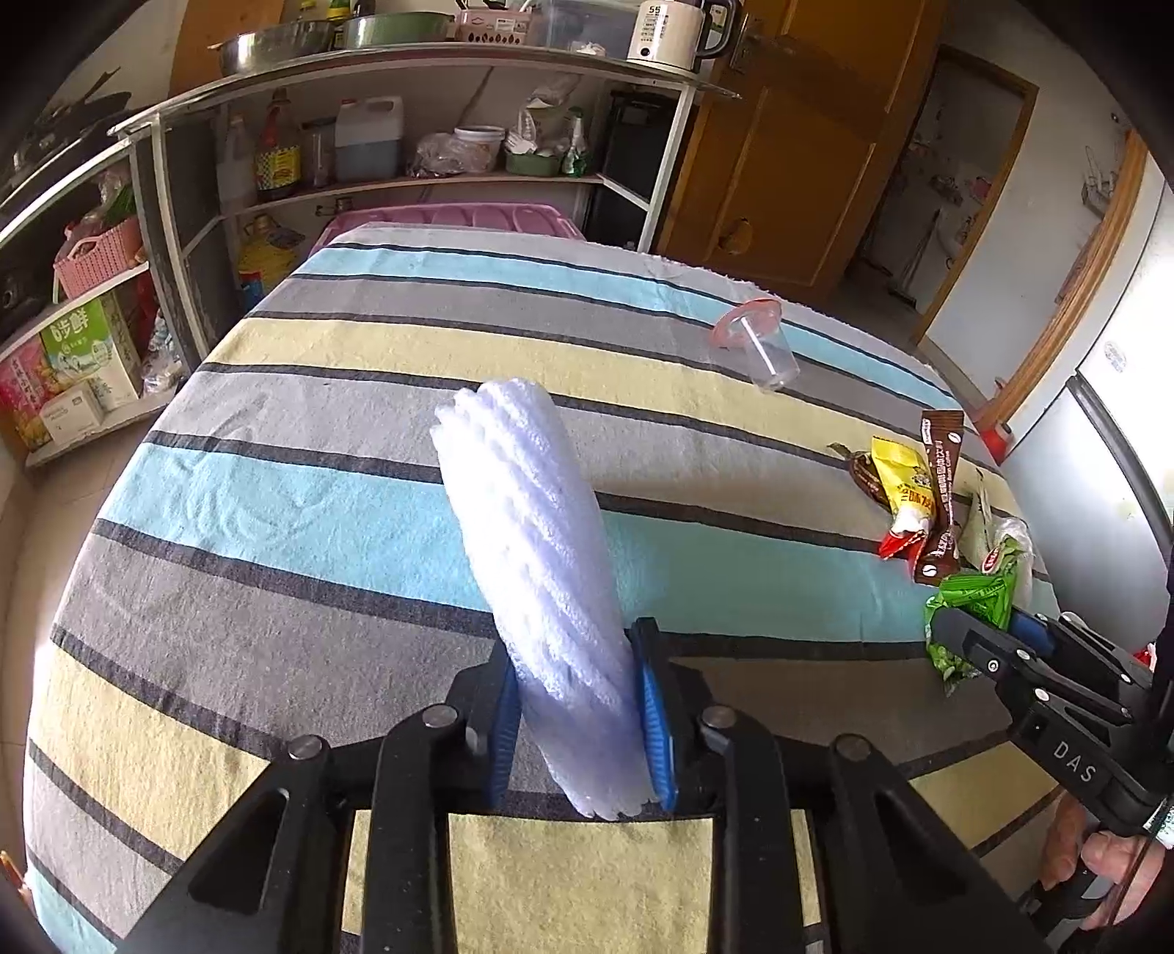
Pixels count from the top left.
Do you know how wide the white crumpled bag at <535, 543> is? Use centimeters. approx. 3.0 centimeters
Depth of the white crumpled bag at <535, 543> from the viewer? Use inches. approx. 4.1 inches
